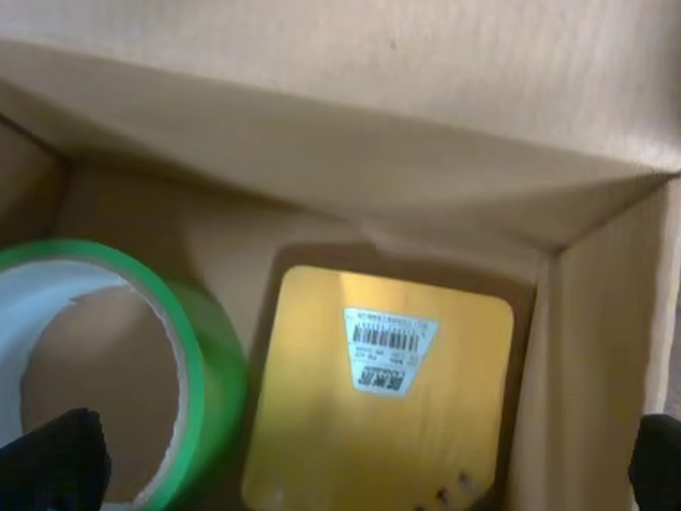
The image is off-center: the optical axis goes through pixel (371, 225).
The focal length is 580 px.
Please state where the white barcode label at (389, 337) is relative to the camera as three numbers (x, y, z) in cm, using axes x right, y down, z forward.
(0.6, 3.6, 19.0)
